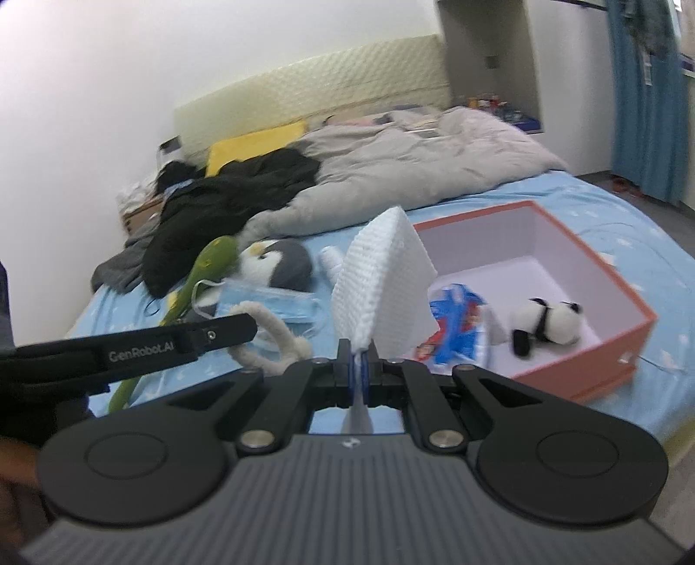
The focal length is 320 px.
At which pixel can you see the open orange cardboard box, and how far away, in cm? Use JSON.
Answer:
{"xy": [626, 335], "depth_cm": 23.1}

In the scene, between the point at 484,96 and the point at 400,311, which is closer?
the point at 400,311

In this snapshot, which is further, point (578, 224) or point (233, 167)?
point (233, 167)

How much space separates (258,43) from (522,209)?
1.94 m

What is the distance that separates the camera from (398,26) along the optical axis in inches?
62.92

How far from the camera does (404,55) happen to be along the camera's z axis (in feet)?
5.41

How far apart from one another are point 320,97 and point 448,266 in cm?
163.6

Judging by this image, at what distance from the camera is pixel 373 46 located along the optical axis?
1.62 m

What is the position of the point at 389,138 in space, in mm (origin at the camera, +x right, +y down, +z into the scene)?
(130, -476, 1106)

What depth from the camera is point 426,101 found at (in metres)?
1.80

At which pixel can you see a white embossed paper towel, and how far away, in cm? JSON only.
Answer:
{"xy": [382, 278], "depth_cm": 14.0}

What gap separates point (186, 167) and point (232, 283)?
1674 mm

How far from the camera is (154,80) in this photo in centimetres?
161.0

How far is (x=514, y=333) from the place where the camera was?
0.39 m

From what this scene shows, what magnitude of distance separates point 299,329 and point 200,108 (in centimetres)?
187.0

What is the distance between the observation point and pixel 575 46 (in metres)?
1.23

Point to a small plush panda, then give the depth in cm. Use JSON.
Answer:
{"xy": [547, 324], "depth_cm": 36.1}

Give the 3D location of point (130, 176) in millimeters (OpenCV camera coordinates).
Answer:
(-1492, -625, 1721)

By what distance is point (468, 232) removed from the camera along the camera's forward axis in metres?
0.53

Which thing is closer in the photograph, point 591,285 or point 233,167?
point 591,285
